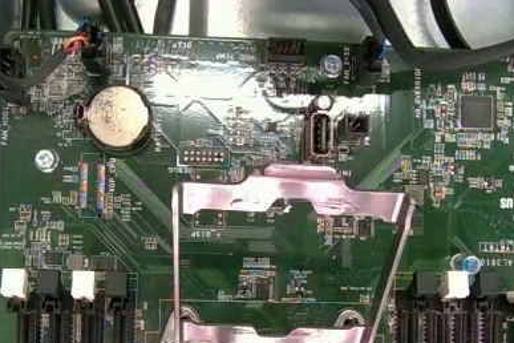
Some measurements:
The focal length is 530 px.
### would the coin battery located at <118, 118> be more than 1.2cm across
yes

